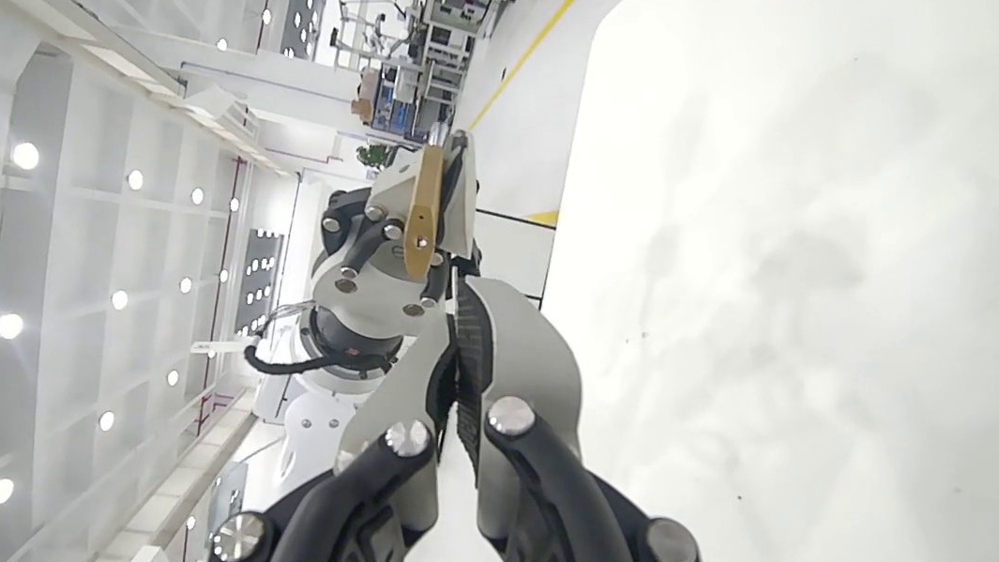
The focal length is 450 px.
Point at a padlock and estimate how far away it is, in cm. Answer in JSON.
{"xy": [423, 212], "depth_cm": 17.4}
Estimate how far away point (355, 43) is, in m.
5.806
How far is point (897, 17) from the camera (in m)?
0.192
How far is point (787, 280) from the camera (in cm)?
23.5
